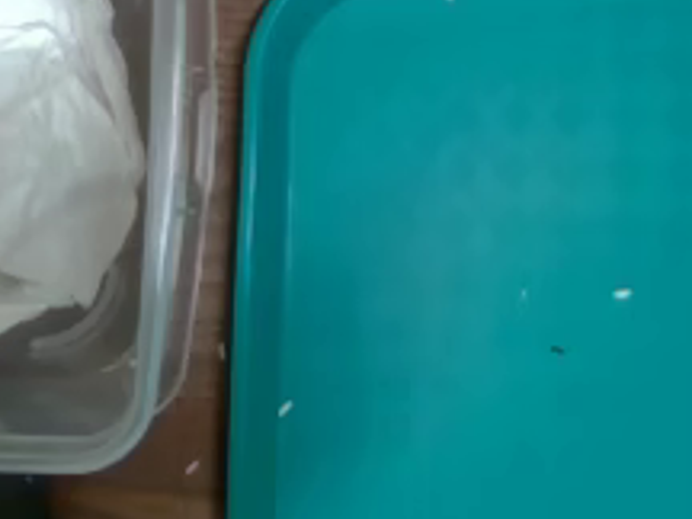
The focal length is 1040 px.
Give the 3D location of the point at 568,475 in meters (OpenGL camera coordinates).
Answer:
(0.070, -0.070, -0.354)

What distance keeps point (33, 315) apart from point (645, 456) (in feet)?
0.660

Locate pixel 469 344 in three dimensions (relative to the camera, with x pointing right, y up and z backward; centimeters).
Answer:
(3.8, -2.7, -35.0)

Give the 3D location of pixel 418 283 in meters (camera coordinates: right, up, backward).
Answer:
(0.022, -0.008, -0.348)

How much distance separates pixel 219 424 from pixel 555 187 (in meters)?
0.134

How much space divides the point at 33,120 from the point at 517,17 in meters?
0.159

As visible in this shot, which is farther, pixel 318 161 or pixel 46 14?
pixel 318 161

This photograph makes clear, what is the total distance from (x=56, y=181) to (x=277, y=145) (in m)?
0.074

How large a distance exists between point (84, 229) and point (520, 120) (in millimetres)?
145

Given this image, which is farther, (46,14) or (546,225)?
(546,225)

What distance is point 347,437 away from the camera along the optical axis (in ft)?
1.138

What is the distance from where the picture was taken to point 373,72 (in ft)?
1.131

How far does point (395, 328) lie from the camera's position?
0.347 m

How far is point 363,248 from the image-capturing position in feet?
1.134

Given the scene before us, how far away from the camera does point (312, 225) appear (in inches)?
13.54

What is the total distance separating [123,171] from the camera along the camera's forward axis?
0.320 metres

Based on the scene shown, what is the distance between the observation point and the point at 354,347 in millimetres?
346

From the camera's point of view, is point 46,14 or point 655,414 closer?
point 46,14

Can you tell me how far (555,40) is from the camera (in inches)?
13.78

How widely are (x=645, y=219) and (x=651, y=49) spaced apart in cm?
5.5

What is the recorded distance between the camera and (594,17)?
0.351m
